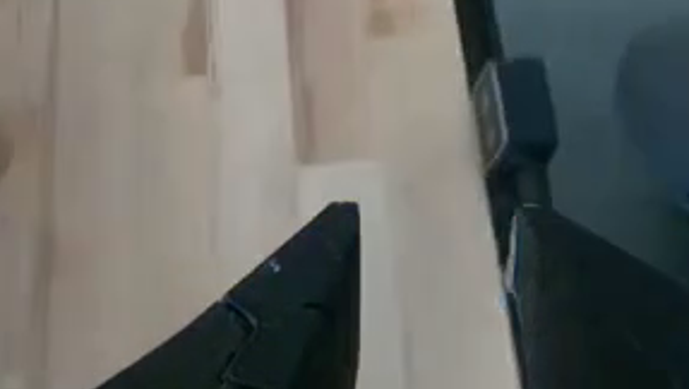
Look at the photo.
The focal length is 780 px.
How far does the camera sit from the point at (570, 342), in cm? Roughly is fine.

I'd say 9 centimetres.

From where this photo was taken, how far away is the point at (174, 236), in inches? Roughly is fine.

15 inches, roughly.

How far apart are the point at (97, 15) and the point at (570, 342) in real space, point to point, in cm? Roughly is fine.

roughly 40 centimetres

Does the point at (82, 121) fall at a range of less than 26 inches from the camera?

yes

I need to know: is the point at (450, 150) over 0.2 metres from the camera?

yes

